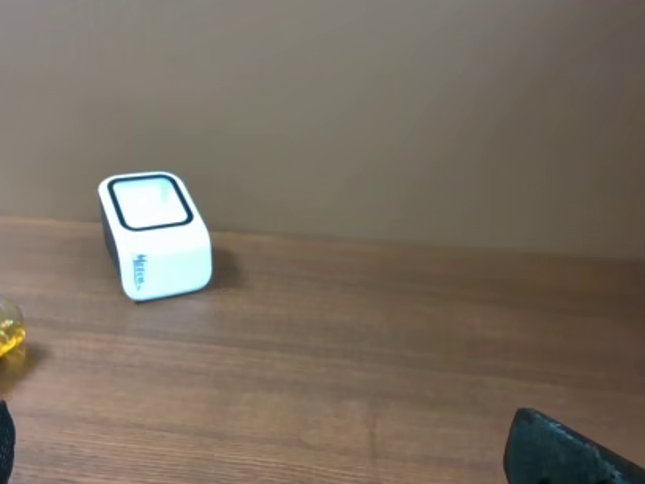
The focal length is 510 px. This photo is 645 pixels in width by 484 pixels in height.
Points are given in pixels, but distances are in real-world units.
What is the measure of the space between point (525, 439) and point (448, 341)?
1.249 ft

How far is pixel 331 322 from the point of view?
470 mm

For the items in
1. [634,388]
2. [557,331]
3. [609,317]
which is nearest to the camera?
[634,388]

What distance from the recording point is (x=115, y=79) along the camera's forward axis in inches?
21.32

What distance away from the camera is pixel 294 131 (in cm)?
57.5

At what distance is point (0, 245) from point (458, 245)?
1.751 feet

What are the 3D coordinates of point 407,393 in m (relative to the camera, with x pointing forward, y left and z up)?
(0.394, -0.062, -0.114)

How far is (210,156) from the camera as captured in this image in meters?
0.585

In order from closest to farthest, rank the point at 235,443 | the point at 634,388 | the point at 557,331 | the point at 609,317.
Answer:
the point at 235,443
the point at 634,388
the point at 557,331
the point at 609,317

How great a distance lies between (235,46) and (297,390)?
0.358 meters

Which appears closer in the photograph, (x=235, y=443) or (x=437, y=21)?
(x=235, y=443)

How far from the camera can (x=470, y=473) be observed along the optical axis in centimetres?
33.1

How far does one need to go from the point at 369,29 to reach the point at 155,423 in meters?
0.424

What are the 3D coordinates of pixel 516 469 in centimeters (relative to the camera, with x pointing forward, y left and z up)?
(9.6, -3.4, -4.1)

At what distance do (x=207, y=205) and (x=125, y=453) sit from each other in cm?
35.4

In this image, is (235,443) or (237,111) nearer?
(235,443)

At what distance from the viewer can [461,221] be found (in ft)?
2.068

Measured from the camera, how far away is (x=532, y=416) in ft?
0.304

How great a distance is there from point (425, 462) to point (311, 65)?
0.397m

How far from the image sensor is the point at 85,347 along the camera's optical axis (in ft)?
1.292

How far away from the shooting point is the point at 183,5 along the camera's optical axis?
1.682ft

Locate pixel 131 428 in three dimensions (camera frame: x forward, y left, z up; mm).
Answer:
(325, 127, -124)

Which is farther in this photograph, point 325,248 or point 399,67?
point 325,248
